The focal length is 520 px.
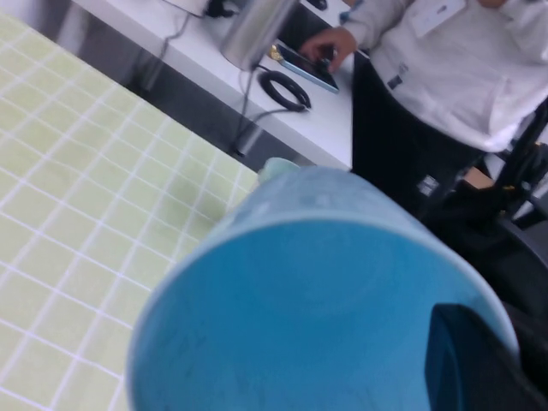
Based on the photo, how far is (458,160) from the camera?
104.2 centimetres

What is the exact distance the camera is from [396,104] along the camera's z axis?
42.98 inches

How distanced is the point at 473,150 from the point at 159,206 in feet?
2.366

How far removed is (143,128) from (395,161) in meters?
0.642

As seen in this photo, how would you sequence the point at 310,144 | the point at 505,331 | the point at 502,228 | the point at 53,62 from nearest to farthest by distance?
the point at 505,331
the point at 53,62
the point at 310,144
the point at 502,228

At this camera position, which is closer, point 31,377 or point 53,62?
point 31,377

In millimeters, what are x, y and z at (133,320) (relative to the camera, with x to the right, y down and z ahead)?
(-115, 89, 423)

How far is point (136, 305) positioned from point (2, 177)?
160 mm

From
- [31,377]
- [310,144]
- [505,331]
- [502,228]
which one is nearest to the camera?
[505,331]

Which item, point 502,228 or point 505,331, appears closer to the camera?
point 505,331

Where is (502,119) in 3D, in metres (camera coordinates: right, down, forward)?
(0.421, -0.170, 0.977)

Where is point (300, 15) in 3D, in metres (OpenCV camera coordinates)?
(0.053, -0.410, 1.099)

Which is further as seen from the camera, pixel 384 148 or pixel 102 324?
pixel 384 148

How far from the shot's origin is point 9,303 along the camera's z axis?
0.373 m

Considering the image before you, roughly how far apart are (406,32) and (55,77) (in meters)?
0.706

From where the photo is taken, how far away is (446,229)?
1.963 m

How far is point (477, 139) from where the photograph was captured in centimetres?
100.2

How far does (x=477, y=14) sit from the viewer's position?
94.3 centimetres

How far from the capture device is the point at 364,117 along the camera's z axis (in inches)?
45.16

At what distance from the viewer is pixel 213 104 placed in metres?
0.828

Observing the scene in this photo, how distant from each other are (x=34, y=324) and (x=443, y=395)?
0.339m

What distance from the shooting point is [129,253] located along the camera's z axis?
467 mm

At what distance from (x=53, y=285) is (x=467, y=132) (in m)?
0.830
